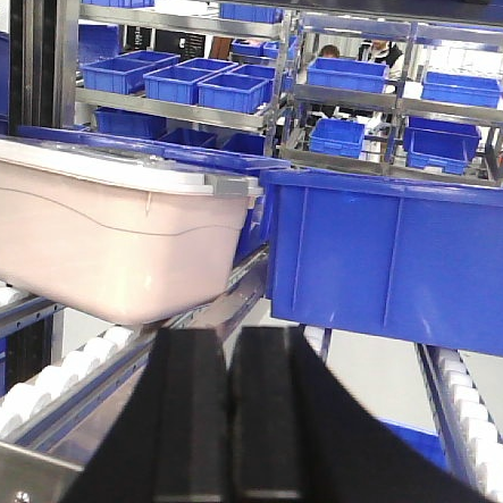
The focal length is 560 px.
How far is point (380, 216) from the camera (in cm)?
59.2
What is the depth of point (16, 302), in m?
0.587
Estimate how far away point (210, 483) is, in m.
0.071
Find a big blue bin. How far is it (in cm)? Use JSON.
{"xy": [429, 260], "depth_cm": 58.7}
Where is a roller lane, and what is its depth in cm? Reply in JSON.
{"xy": [31, 395], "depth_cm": 39.2}
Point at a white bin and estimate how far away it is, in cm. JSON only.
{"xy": [93, 225], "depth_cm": 51.3}
